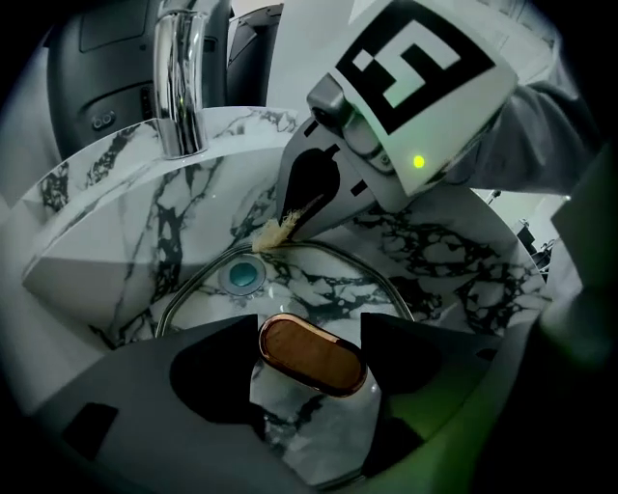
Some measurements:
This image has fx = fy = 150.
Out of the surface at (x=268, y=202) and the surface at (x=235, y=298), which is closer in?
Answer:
the surface at (x=235, y=298)
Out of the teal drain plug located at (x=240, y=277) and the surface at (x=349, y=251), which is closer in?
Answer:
the teal drain plug located at (x=240, y=277)
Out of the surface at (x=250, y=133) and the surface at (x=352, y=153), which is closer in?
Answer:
the surface at (x=352, y=153)
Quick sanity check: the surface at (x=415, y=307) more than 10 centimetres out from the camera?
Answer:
yep
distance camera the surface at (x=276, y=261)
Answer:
20.3 centimetres
